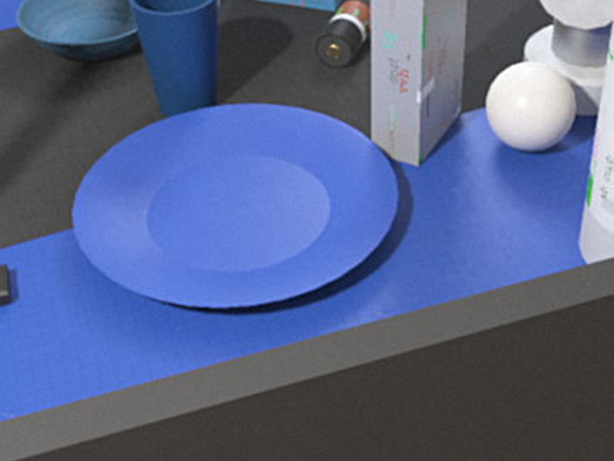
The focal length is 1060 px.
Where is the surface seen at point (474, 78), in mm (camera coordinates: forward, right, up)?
(882, 140, 127)

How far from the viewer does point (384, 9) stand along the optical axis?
0.721 m

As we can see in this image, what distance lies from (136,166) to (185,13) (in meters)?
0.117

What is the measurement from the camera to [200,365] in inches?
25.63

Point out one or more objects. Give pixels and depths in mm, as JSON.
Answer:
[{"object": "battery", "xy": [345, 34], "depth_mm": 884}, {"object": "bowl", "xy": [81, 17], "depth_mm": 971}, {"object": "plate", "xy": [234, 204], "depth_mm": 760}]

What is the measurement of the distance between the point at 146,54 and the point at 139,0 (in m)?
0.042

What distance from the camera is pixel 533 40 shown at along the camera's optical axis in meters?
0.858

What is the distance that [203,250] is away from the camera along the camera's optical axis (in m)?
0.724

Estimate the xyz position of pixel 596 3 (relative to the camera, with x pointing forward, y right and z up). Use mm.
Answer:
(771, 214, 168)

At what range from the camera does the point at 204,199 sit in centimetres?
76.7

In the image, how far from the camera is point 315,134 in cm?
80.6

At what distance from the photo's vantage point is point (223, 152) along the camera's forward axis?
0.806m

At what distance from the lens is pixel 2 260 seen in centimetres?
73.3
